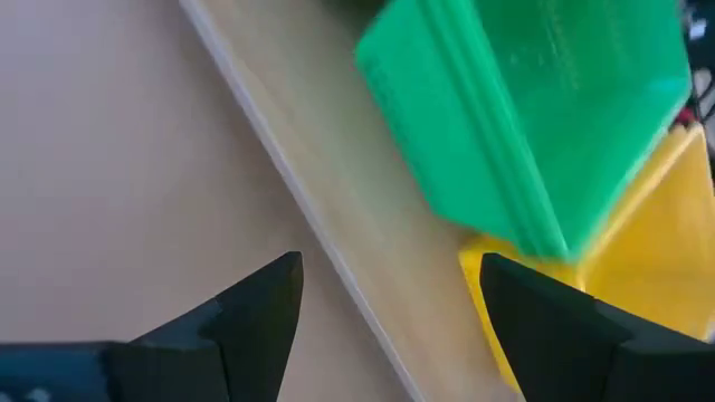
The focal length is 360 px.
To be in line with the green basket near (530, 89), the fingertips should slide 9.0 centimeters right.
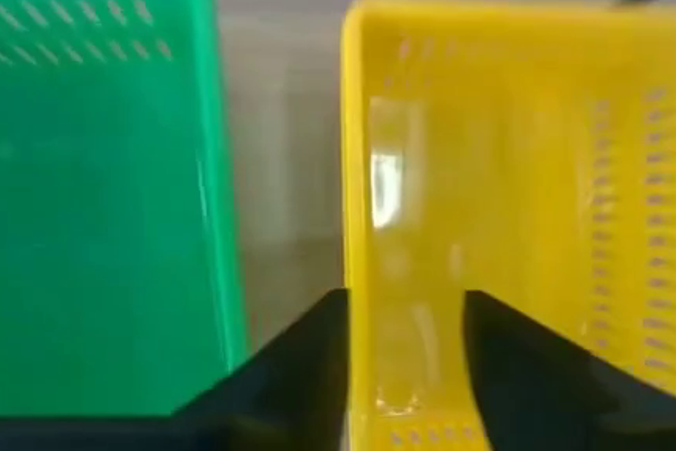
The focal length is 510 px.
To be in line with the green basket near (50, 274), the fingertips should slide 12.3 centimeters left.
